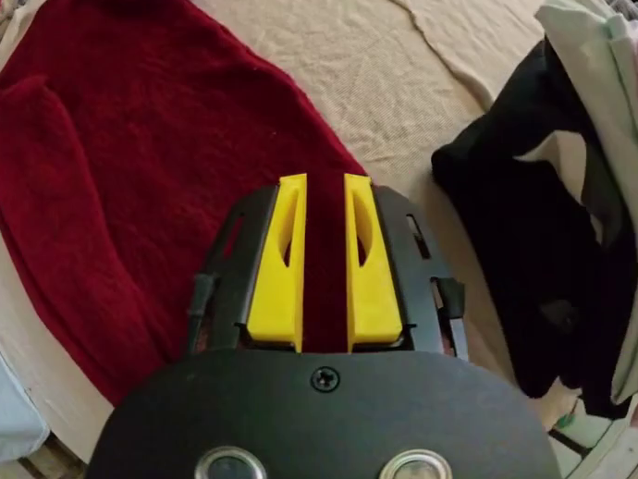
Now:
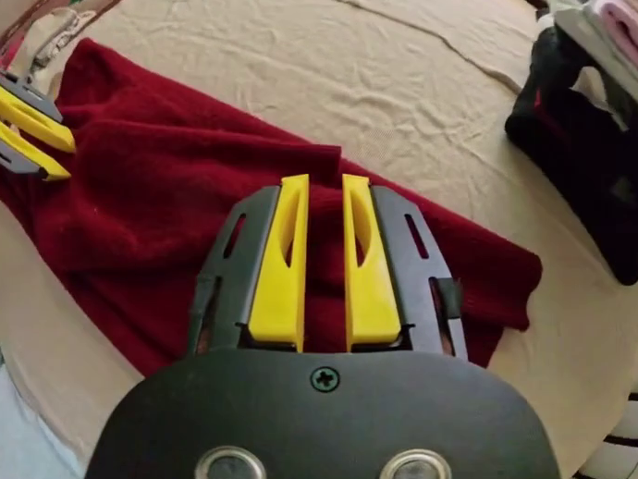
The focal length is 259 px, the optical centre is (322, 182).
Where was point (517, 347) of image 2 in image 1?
hidden
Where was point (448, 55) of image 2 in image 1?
[406, 37]
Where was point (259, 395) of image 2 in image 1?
on the gripper
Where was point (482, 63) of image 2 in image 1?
[452, 58]
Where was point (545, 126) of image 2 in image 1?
[481, 181]
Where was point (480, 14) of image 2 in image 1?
out of view
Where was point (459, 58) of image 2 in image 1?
[419, 45]
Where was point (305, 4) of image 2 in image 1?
out of view
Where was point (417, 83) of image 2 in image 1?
[332, 70]
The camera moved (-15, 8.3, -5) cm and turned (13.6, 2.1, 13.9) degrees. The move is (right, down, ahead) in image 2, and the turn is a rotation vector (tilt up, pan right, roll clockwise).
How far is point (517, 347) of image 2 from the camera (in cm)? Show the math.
In image 1: hidden, so can't triangulate
Depth by eye ≈ 19.5 cm
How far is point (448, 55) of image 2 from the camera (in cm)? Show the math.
In image 1: (406, 37)
Lens distortion: too large to triangulate
Depth by eye ≈ 36.0 cm
